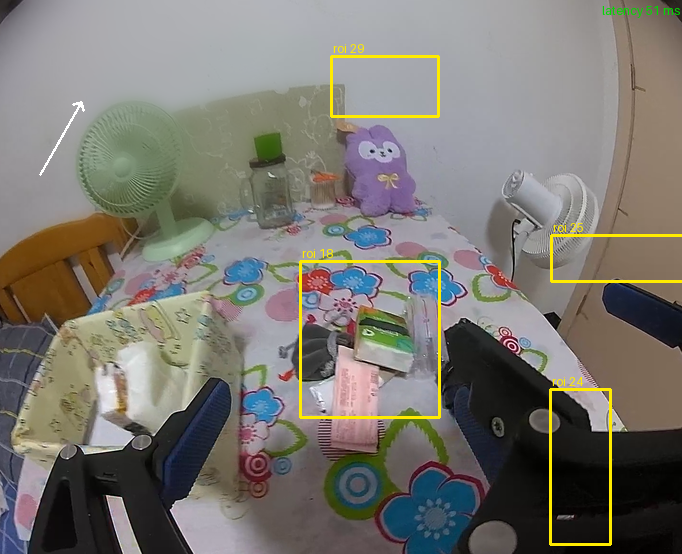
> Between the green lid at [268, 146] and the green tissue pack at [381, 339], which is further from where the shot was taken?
The green lid sits farther back.
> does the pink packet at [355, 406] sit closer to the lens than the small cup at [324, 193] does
yes
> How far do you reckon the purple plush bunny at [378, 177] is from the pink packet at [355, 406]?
That's roughly 0.470 meters.
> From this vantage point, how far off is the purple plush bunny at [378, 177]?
0.572 meters.
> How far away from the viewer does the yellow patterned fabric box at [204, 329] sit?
Looks like 0.202 meters.
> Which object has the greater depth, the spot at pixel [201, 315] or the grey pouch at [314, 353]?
The more distant is the grey pouch at [314, 353].
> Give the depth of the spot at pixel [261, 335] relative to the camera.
The spot at pixel [261, 335] sits about 0.327 meters away.
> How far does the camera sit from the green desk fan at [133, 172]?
Close to 0.372 meters.
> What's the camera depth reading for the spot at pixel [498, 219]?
0.834 meters.
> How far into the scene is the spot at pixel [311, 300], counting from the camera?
The depth is 0.376 meters.
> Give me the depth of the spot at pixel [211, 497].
About 0.158 meters from the camera.
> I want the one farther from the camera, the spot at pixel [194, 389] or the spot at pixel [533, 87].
The farther one is the spot at pixel [533, 87].
